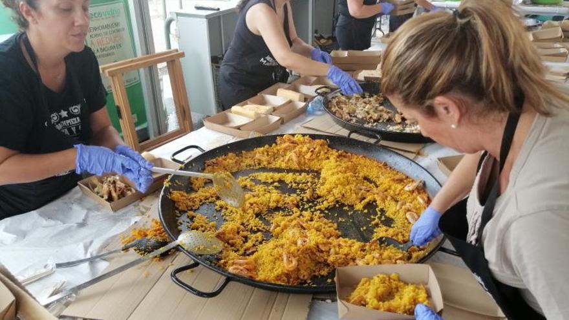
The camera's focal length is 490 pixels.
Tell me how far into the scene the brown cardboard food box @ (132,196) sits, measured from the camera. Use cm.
About 168 centimeters
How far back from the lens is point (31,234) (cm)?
About 155 centimeters
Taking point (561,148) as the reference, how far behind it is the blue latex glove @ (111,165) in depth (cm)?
About 61 centimeters
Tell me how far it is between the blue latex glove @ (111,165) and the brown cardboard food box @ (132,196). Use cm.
About 13 centimeters
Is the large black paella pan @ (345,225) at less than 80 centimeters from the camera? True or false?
False
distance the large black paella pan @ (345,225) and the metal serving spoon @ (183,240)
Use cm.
About 53 centimeters
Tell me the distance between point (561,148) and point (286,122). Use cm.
About 142 centimeters
